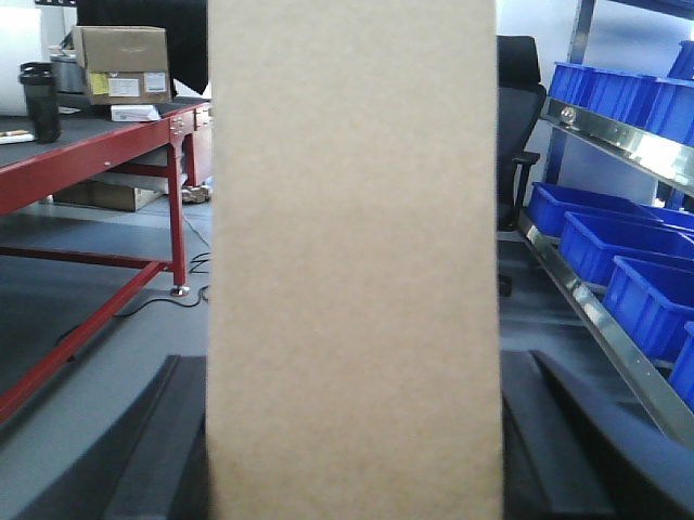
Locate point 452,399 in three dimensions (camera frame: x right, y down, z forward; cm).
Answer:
(1.6, 2.4, 8.1)

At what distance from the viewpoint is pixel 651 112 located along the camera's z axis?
1663mm

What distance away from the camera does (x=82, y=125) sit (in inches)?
68.11

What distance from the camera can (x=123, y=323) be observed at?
6.898 feet

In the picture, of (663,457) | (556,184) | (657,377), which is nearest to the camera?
(663,457)

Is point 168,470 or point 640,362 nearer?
point 168,470

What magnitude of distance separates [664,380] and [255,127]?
5.130 feet

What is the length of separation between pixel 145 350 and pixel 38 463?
546 millimetres

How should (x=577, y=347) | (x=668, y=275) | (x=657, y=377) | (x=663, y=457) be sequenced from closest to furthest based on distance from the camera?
1. (x=663, y=457)
2. (x=657, y=377)
3. (x=668, y=275)
4. (x=577, y=347)

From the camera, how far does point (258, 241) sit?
82mm

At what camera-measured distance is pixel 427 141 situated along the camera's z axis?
8.3 cm

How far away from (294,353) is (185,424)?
0.063 feet

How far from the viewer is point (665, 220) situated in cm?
246.9

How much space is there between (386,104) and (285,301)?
3.4cm

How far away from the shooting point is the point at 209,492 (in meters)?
0.08

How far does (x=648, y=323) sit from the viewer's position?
1517mm

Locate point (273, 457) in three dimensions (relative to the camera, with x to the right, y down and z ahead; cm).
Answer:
(-1.1, 3.2, 8.0)

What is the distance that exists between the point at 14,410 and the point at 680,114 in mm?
2000

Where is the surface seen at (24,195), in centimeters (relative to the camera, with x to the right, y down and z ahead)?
(-75.5, -10.9, 126.4)

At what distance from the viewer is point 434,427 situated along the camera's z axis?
0.266ft

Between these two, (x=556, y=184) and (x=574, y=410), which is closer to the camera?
(x=574, y=410)

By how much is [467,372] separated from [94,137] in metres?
1.73
